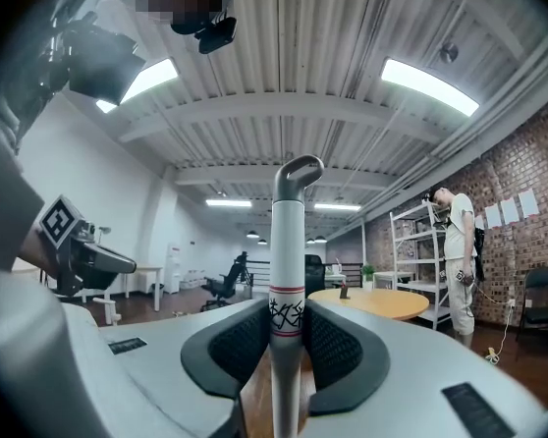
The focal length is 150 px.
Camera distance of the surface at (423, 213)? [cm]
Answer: About 283.8 cm from the camera.
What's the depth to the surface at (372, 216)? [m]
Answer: It's about 6.101 m away.
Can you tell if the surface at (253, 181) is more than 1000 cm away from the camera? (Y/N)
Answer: N
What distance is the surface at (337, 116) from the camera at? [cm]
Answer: Somewhere near 216.8 cm.
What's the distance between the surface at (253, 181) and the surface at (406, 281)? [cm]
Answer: My estimate is 544.2 cm.
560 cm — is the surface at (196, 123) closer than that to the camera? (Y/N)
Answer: Y
